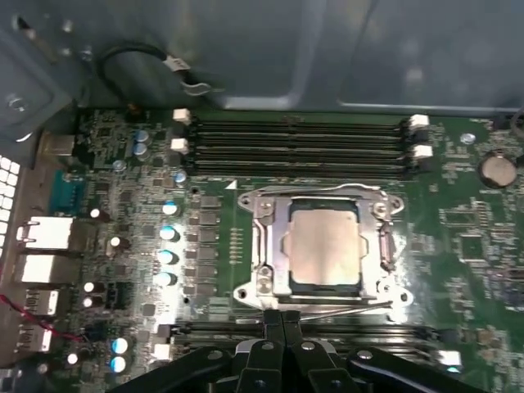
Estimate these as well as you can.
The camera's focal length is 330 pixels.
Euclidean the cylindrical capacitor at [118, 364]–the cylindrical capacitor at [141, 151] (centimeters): 12.2
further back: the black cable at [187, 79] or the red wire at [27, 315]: black cable
